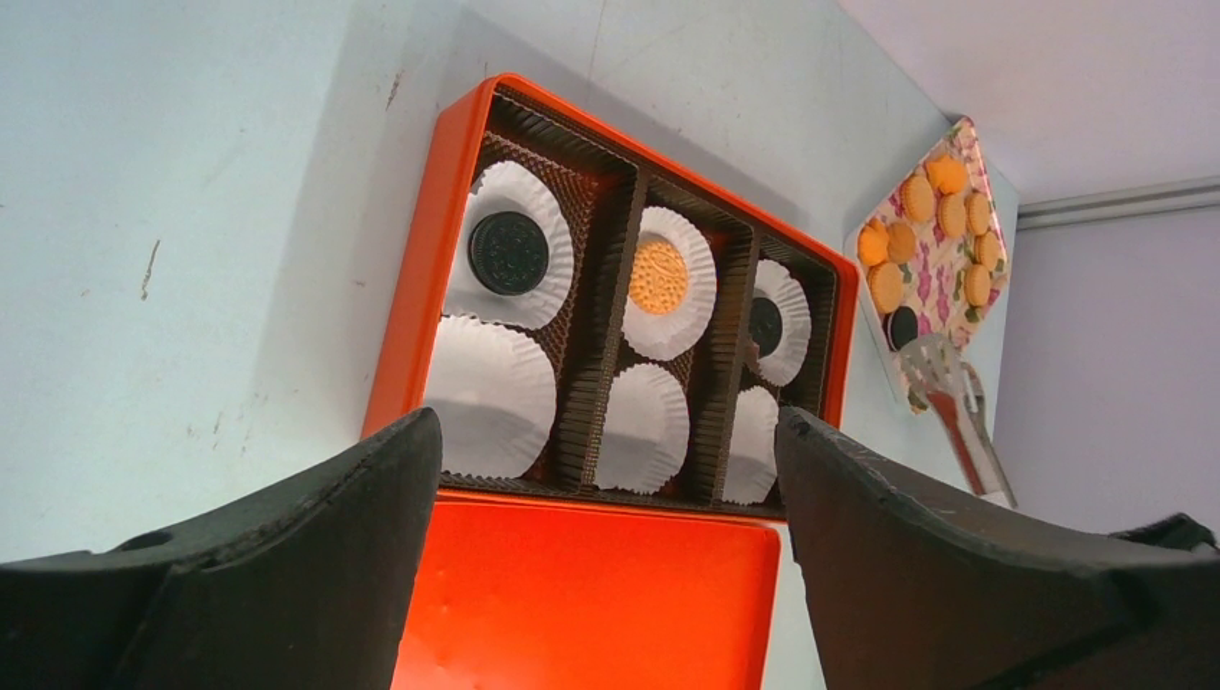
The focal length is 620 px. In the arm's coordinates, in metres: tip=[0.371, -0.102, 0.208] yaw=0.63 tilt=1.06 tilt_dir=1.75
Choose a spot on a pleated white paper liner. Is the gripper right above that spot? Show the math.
Pleated white paper liner: pixel (510, 190)
Spot straight below the gripper: (366, 392)
Error right in the picture: about 0.074 m
Error up in the picture: about 0.110 m
Picture right, in the arm's axes = (cos(yaw), sin(yaw)) = (cos(0.63), sin(0.63)) = (0.808, 0.589)
Picture up, in the arm's axes = (-sin(yaw), cos(yaw)) = (-0.589, 0.808)
Move = error right * picture right + error up * picture up = 0.074 * (0.808, 0.589) + 0.110 * (-0.589, 0.808) = (-0.005, 0.132) m
New position = tip + move = (0.371, -0.102) + (-0.005, 0.132) = (0.366, 0.030) m
Length of the move = sqrt((-0.005)^2 + 0.132^2) = 0.132 m
Lined up (within 0.02 m)? 0.132 >= 0.02, so no
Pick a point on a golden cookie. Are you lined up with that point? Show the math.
Golden cookie: pixel (658, 269)
Spot straight below the gripper: (366, 392)
Error right in the picture: about 0.180 m
Error up in the picture: about 0.073 m
Picture right, in the arm's axes = (cos(yaw), sin(yaw)) = (cos(0.63), sin(0.63)) = (0.808, 0.589)
Picture up, in the arm's axes = (-sin(yaw), cos(yaw)) = (-0.589, 0.808)
Move = error right * picture right + error up * picture up = 0.180 * (0.808, 0.589) + 0.073 * (-0.589, 0.808) = (0.102, 0.165) m
New position = tip + move = (0.371, -0.102) + (0.102, 0.165) = (0.473, 0.063) m
Length of the move = sqrt(0.102^2 + 0.165^2) = 0.194 m
Lined up (within 0.02 m)? 0.194 >= 0.02, so no
